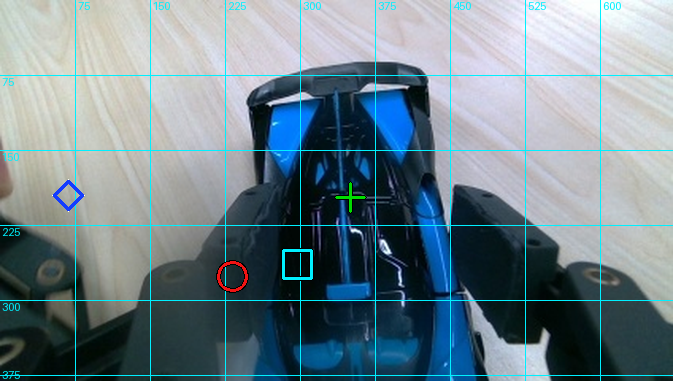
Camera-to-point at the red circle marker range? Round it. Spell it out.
Seven centimetres

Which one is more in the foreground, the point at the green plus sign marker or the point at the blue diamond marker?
The point at the green plus sign marker

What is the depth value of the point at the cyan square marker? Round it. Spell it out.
Nine centimetres

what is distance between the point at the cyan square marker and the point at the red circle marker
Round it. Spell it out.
Two centimetres

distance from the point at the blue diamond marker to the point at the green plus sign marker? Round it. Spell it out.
Fifteen centimetres

